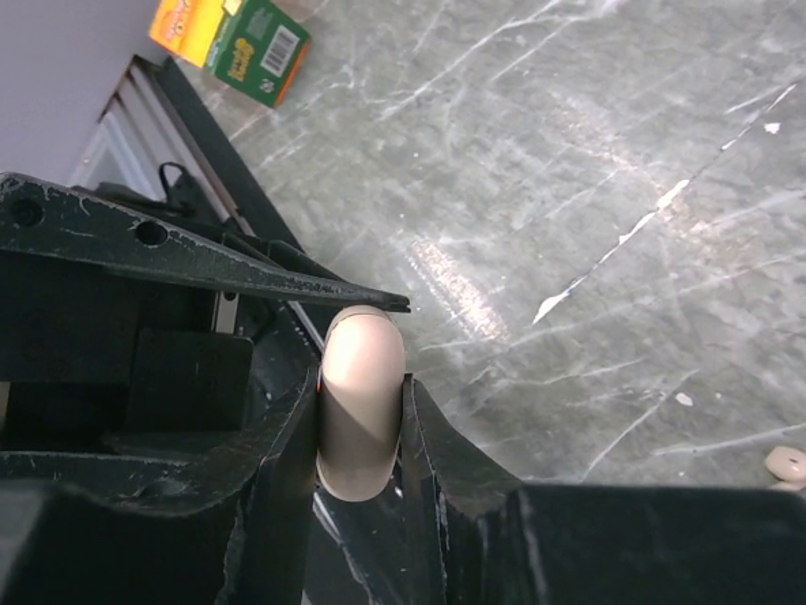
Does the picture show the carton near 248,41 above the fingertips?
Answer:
yes
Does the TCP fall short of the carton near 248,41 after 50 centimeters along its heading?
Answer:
no
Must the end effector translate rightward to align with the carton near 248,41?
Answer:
no
